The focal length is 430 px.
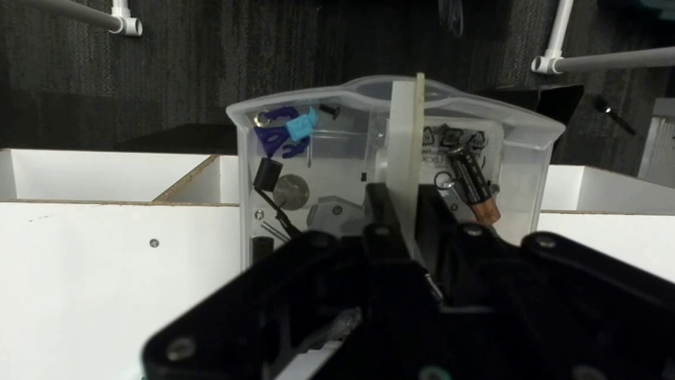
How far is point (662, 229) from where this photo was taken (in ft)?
1.345

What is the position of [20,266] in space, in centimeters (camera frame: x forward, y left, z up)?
(35.3, 26.7, -6.5)

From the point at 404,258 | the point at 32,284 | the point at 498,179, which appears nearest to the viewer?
the point at 404,258

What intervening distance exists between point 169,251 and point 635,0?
1193 millimetres

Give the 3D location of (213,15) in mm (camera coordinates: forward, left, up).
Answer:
(1065, 311, 438)

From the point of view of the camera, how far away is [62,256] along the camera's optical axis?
35.4 centimetres

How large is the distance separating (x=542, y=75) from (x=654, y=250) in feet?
2.903

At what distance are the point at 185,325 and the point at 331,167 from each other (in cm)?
15.5

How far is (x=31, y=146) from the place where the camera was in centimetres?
109.1

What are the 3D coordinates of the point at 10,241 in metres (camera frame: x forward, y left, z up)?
(0.348, 0.271, -0.043)

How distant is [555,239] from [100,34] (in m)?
1.201

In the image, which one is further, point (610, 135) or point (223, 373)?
point (610, 135)

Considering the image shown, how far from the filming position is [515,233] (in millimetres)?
244

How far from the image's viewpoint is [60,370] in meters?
0.372

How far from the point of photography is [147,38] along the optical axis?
3.478 ft

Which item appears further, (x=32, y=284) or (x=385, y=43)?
(x=385, y=43)

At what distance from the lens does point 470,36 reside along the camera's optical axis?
3.730 feet

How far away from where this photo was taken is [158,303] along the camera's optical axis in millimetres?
367

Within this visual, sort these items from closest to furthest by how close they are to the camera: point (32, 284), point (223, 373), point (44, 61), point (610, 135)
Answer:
1. point (223, 373)
2. point (32, 284)
3. point (44, 61)
4. point (610, 135)

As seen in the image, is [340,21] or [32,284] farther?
[340,21]

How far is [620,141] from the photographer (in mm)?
1255

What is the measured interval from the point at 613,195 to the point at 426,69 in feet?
2.045

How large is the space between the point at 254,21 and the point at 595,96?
963mm
